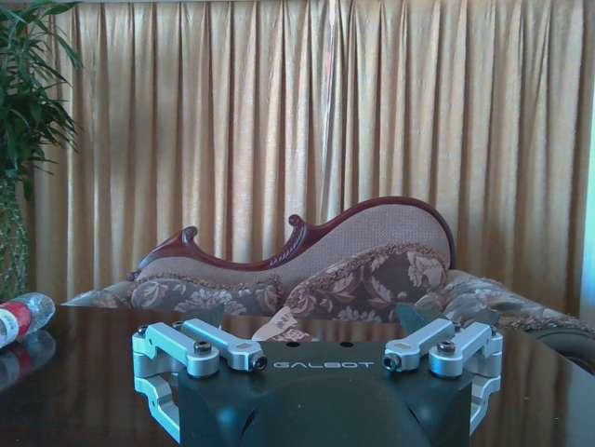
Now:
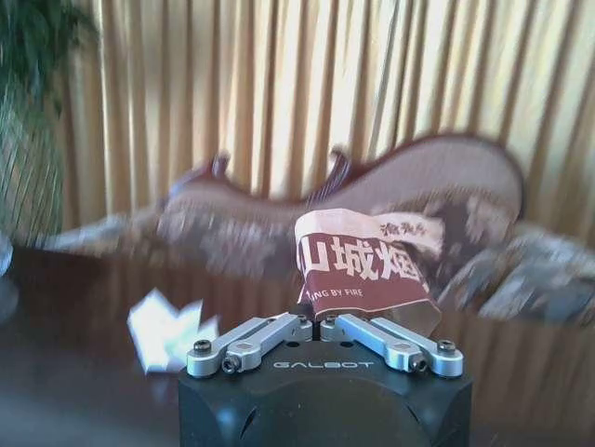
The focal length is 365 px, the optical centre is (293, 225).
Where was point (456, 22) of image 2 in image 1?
[381, 111]
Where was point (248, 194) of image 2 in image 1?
[217, 260]
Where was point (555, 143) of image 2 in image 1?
[473, 203]
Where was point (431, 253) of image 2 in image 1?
[383, 300]
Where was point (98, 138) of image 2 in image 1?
[61, 219]
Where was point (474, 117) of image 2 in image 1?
[406, 184]
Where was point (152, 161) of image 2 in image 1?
[117, 238]
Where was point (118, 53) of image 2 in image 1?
[86, 141]
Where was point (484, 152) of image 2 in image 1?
[417, 211]
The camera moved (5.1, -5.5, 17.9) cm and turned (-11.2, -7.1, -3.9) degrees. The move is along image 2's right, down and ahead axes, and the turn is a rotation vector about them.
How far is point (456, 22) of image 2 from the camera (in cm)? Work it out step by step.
Match in image 1: (381, 111)
Lens distortion: small
With the camera's turn undone = (381, 111) rotated by (11.2, 7.1, 3.9) degrees = (452, 28)
Parallax in y = 28 - 22 = 6 px, too small to triangulate
Depth by eye: about 192.0 cm
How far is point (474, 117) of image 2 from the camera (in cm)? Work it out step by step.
Match in image 1: (406, 184)
Lens distortion: small
With the camera's turn undone = (406, 184) rotated by (11.2, 7.1, 3.9) degrees = (469, 115)
Parallax in x = 469 - 474 = -5 px, too small to triangulate
Depth by eye: about 200.8 cm
